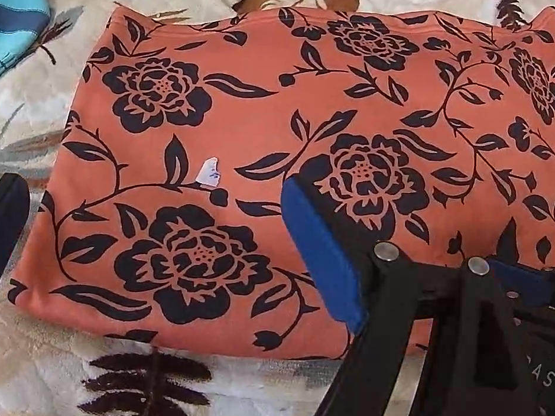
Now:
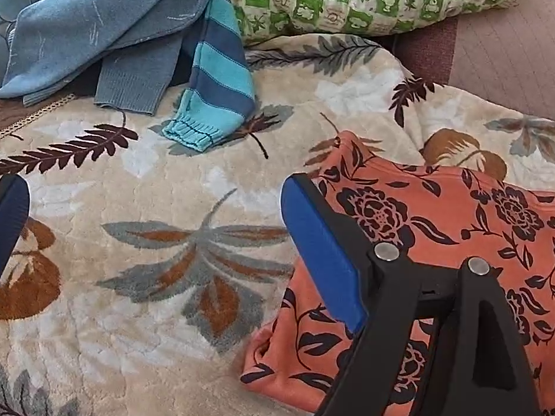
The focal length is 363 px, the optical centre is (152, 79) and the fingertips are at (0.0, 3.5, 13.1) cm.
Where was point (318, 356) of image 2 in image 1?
[89, 264]
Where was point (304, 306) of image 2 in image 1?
[66, 208]
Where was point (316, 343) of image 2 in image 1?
[85, 248]
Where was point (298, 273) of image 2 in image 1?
[56, 172]
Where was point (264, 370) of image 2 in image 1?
[16, 286]
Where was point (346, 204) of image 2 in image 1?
[114, 82]
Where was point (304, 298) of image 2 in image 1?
[66, 199]
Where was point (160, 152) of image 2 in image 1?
out of view
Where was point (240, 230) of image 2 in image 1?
[26, 143]
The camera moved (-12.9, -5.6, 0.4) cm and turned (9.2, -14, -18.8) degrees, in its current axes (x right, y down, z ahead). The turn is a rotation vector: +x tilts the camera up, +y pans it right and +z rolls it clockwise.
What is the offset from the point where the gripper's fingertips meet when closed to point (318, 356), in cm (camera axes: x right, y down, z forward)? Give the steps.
Same point in image 1: (89, 264)
Lens distortion: too large to triangulate
Estimated depth: about 15.6 cm
Right of the camera: about 10.2 cm
Down from the camera: about 16.9 cm
From the fingertips = (right, down, depth) - fingertips = (10.2, 16.9, 15.6) - (0.0, 3.5, 13.1) = (10.2, 13.4, 2.5) cm
Would the fingertips close on that exact spot? no
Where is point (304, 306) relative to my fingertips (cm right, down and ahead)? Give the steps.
Same point in image 1: (66, 208)
Lens distortion: too large to triangulate
Estimated depth: about 18.8 cm
Right of the camera: about 9.9 cm
Down from the camera: about 14.8 cm
From the fingertips = (right, down, depth) - fingertips = (9.9, 14.8, 18.8) - (0.0, 3.5, 13.1) = (9.9, 11.3, 5.7) cm
Would the fingertips close on that exact spot? no
